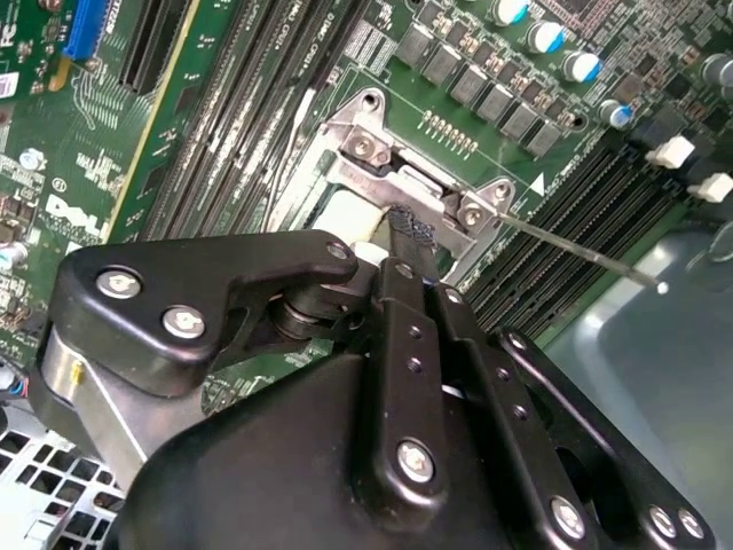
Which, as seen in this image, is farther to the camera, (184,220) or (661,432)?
(184,220)

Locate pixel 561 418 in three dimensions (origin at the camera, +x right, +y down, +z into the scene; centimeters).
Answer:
(4.5, 3.4, 10.4)

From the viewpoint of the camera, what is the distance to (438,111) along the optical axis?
15.0cm

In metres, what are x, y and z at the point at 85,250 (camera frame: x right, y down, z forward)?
(-0.044, -0.004, 0.072)

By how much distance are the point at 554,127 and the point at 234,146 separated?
106 mm

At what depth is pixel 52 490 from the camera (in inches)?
9.32

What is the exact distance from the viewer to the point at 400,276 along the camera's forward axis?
12.1 centimetres

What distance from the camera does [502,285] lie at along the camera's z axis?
17.9cm

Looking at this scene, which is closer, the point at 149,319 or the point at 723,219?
the point at 149,319

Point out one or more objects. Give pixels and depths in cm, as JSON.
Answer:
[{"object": "pale chip", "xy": [338, 213], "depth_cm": 16.1}]

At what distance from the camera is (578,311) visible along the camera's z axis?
18.6cm

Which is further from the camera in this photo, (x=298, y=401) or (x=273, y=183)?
(x=273, y=183)

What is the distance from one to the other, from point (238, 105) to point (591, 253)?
0.449 ft

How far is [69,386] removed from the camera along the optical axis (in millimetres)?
72

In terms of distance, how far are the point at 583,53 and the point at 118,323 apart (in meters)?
0.142

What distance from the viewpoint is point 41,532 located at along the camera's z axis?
0.222 meters

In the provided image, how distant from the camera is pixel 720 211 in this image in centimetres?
15.5

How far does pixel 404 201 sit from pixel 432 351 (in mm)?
78
